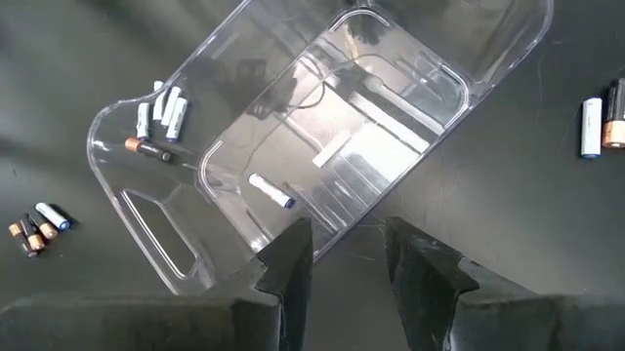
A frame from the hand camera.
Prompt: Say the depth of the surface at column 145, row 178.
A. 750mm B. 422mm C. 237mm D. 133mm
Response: C.

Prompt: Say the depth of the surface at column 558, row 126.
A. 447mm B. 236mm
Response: B.

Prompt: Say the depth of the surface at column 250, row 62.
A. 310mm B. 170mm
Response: A.

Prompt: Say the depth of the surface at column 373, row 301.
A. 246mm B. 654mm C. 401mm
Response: A.

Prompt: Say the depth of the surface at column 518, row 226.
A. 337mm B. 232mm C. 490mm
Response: B.

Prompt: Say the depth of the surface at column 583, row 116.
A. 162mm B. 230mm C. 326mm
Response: B.

